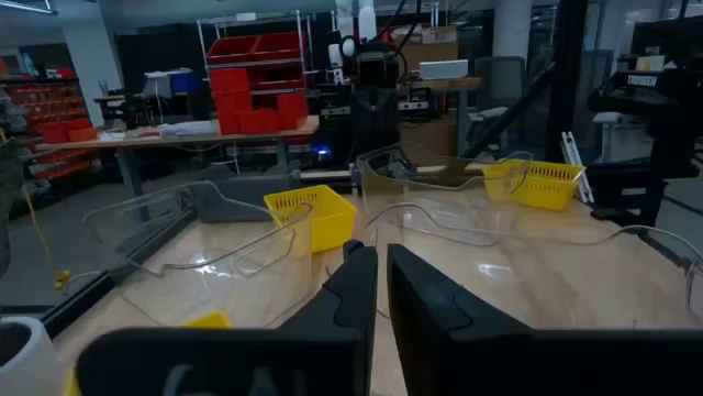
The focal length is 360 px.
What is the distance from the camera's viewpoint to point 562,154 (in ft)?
2.38

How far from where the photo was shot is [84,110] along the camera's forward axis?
3.81 metres

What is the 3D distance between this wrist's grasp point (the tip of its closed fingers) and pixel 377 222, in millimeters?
506

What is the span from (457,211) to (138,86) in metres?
4.22

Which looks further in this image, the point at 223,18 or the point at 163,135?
the point at 223,18

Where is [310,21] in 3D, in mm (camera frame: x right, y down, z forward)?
(-435, -1774, 3486)

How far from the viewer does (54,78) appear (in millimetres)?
3548

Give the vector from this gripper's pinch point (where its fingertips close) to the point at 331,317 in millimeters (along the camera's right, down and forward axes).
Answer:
(-14, 1, -47)

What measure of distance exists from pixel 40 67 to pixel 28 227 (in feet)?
6.62

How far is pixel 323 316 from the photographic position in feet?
0.21

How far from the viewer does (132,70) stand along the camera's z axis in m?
3.76

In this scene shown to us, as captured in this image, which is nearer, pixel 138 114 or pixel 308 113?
pixel 308 113

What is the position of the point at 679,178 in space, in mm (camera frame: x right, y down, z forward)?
(703, -50, 761)

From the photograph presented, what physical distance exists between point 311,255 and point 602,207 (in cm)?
51.7

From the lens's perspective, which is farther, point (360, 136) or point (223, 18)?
point (223, 18)

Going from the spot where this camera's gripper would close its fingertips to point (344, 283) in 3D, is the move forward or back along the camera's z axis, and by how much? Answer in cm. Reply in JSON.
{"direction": "back", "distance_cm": 3.3}

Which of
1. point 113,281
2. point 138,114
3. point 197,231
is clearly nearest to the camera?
point 113,281

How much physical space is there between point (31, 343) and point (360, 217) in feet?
1.51

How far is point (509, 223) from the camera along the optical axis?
22.81 inches

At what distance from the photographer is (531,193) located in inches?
25.40

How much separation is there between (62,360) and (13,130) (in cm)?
401.6

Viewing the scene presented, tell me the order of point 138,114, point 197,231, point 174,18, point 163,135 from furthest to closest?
1. point 174,18
2. point 138,114
3. point 163,135
4. point 197,231

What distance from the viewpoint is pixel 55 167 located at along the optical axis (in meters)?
3.22

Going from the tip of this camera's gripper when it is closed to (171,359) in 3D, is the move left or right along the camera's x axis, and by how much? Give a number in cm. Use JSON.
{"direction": "left", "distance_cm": 2.8}

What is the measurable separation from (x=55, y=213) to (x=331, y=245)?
3383 millimetres

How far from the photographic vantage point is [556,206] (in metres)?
0.62

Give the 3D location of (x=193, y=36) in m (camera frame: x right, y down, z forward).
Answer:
(-1.678, -1.721, 3.686)
